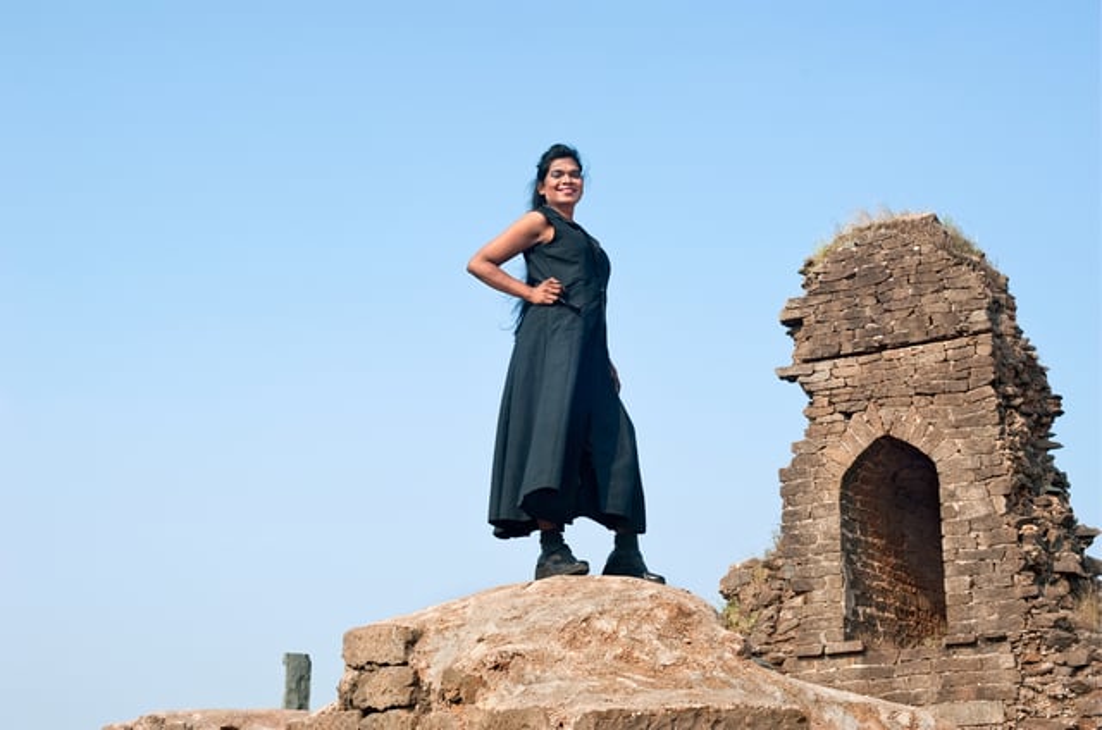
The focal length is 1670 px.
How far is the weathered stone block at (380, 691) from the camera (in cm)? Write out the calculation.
Endpoints: (352, 693), (417, 685)
Physical size ≈ 21.4 cm
Size in the image = √((417 − 352)² + (693 − 685)²) = 65 px
Distance = focal length × physical size ÷ size in the image = 1670 × 21.4 ÷ 65 = 549.8 cm
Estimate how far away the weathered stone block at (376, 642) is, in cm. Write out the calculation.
Endpoints: (342, 645), (418, 639)
Physical size ≈ 25.5 cm
Size in the image = √((418 − 342)² + (645 − 639)²) = 76 px
Distance = focal length × physical size ÷ size in the image = 1670 × 25.5 ÷ 76 = 560.3 cm
